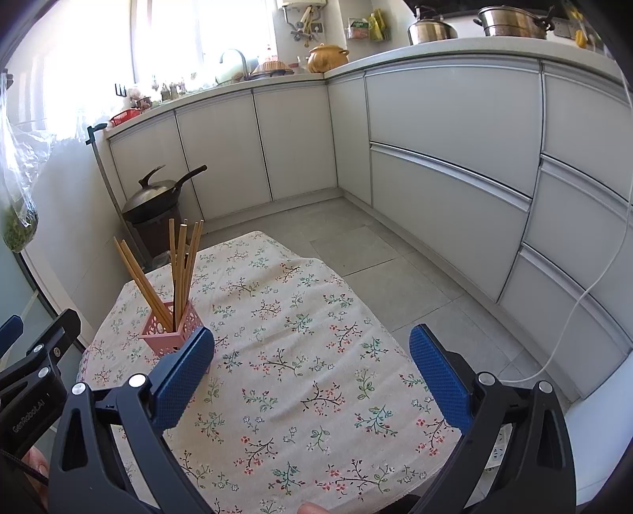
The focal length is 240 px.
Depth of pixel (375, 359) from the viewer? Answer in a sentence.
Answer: Pixel (375, 359) lies at roughly 318 millimetres from the camera.
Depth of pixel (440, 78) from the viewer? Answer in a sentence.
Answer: Pixel (440, 78) lies at roughly 461 millimetres from the camera.
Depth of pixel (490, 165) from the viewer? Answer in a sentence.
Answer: Pixel (490, 165) lies at roughly 449 millimetres from the camera.
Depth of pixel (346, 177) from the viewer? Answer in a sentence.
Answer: Pixel (346, 177) lies at roughly 1289 millimetres from the camera.
